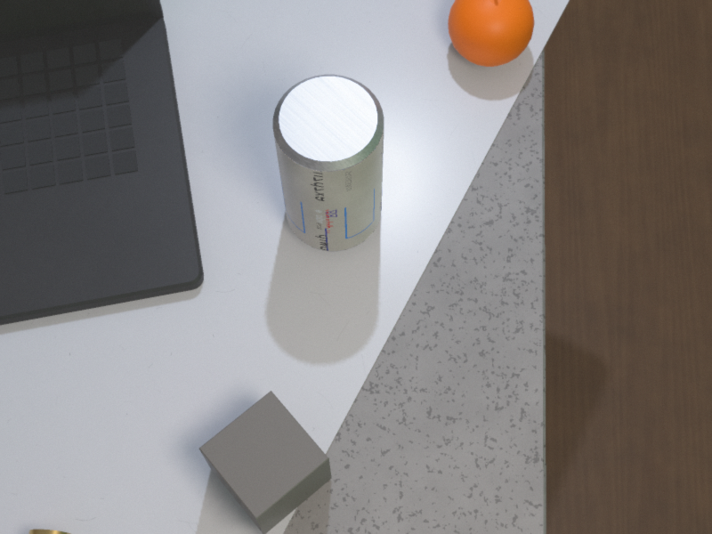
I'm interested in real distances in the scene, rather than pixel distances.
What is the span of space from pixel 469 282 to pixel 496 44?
0.168 metres

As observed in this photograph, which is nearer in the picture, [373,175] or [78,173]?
[373,175]

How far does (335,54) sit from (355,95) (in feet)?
0.548

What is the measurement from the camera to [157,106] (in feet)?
2.514

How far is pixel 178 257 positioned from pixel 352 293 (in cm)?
11.9

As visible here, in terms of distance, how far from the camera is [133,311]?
0.718m

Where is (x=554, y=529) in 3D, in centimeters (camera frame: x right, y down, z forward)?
(23.6, 31.2, 128.0)

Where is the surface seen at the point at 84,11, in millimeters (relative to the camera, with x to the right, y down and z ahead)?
(-195, -184, 778)

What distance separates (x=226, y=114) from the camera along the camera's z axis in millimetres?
777

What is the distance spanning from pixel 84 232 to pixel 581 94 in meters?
0.962

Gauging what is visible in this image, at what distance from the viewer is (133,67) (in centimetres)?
78.0

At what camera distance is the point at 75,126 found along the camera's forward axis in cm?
75.9

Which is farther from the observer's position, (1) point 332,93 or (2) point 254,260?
(2) point 254,260

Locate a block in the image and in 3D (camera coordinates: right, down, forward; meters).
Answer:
(267, 462), at (-0.051, 0.113, 0.622)

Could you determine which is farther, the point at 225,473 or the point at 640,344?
the point at 640,344

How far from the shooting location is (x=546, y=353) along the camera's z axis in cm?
136.7

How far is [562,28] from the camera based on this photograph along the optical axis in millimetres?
1564

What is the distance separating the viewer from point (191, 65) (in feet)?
2.605
